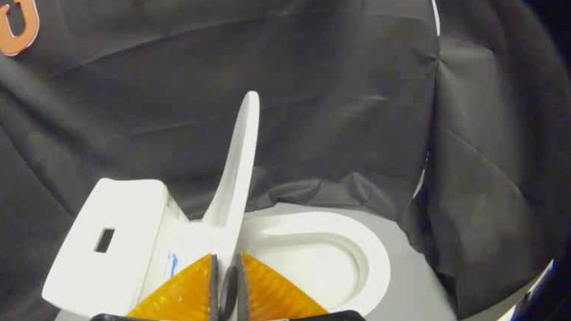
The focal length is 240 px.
distance from camera to point <111, 228> in centimetres? No need to be exact.
Answer: Approximately 35 cm.
Is point <46, 70> at less than 42 cm from the camera? Answer yes or no.
Answer: No.
Find the depth of the seat at pixel <341, 240>. I need it in centimetres. No need to be exact.
Answer: Approximately 63 cm.
